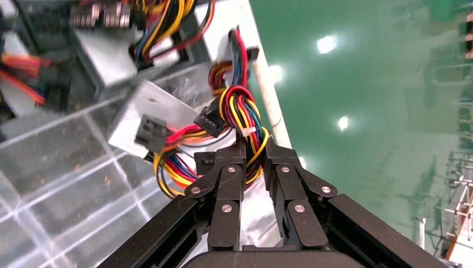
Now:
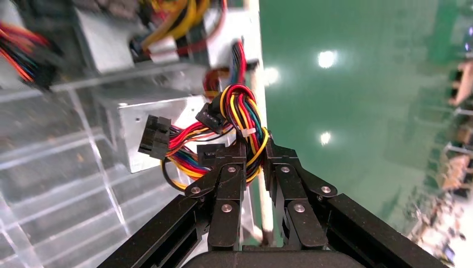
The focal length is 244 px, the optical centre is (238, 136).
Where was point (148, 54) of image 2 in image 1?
[150, 61]
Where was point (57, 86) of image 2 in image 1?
[73, 113]
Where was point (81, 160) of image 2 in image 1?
[108, 183]
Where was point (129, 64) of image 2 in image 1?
[133, 73]
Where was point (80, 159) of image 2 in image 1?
[108, 182]
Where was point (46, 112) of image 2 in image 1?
[67, 142]
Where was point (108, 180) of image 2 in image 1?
[138, 197]
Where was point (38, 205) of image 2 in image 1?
[76, 233]
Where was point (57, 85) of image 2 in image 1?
[73, 112]
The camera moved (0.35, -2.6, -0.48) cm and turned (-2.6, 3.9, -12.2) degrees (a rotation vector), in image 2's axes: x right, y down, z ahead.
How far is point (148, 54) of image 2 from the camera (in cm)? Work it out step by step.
Match in image 1: (150, 61)
Lens distortion: small
Corrected for the turn = (150, 61) rotated by (2.6, -3.9, 12.2) degrees = (149, 27)
Shift in y = 27 - 54 = -27 px
Pixels from centre = 27 - 136 = -109 px
Depth = (focal length × move down - pixels from centre × move ahead) / shift = (244 × (-2.6) - (-109) × (-0.48)) / (-27) = (-634.4 - 52.32) / (-27) = -686.72 / (-27) = 25.4 cm
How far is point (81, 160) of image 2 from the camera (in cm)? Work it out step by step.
Match in image 1: (108, 183)
Lens distortion: small
Corrected for the turn = (108, 183) rotated by (2.6, -3.9, 12.2) degrees = (81, 142)
Shift in y = 142 - 160 = -18 px
Pixels from centre = 142 - 136 = 6 px
Depth = (focal length × move down - pixels from centre × move ahead) / shift = (244 × (-2.6) - 6 × (-0.48)) / (-18) = (-634.4 - (-2.88)) / (-18) = -631.52 / (-18) = 35.1 cm
